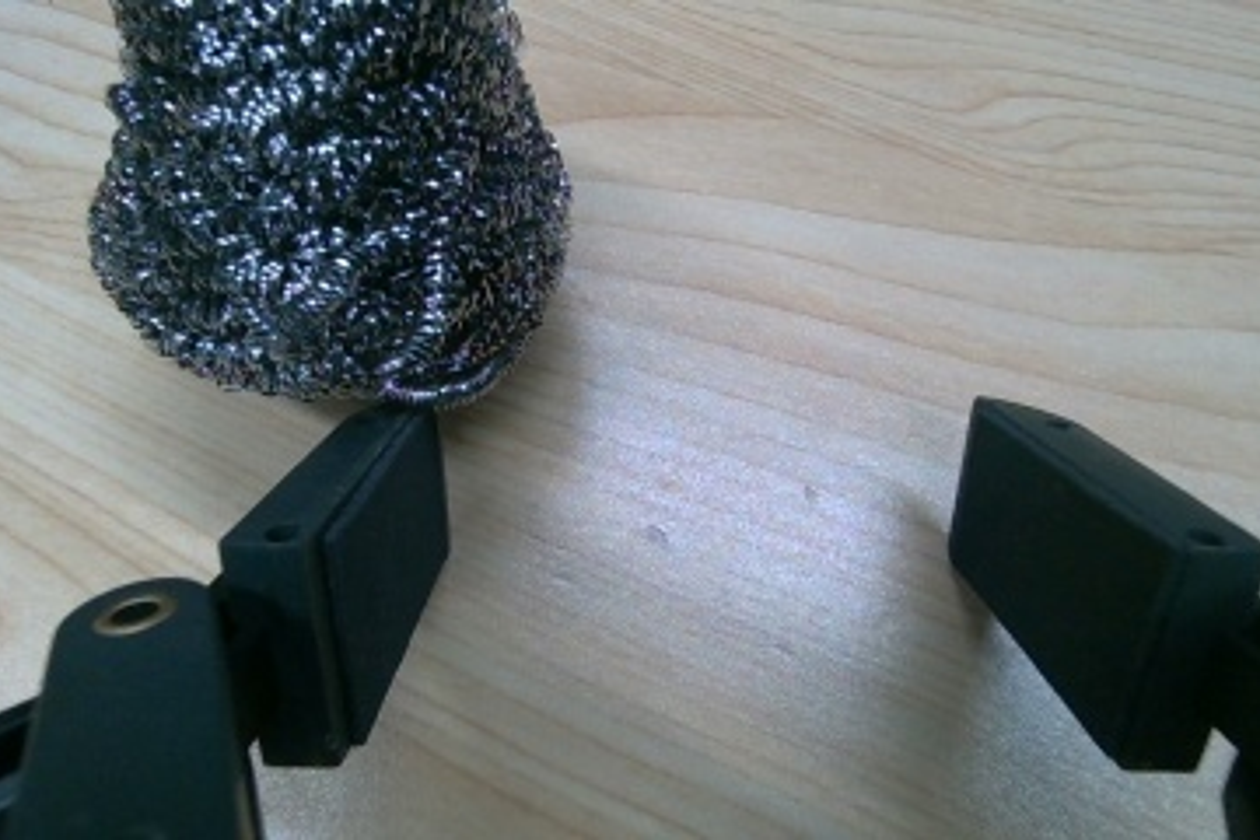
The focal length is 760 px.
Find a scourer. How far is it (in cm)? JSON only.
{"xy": [327, 215], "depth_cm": 7.8}
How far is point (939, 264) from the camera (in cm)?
13.3
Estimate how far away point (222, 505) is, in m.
0.11
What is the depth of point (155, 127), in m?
0.08
